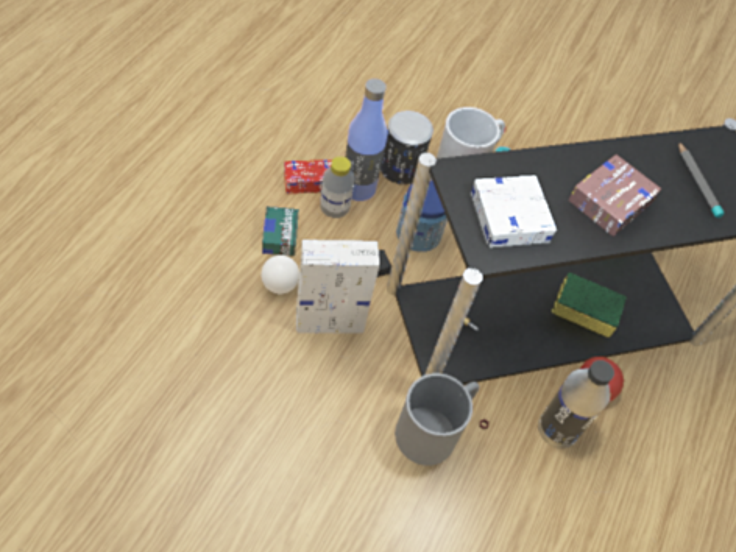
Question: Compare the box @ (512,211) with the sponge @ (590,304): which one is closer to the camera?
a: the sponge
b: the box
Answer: b

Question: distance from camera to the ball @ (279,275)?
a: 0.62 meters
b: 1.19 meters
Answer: b

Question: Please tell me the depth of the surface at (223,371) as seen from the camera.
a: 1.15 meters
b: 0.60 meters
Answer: a

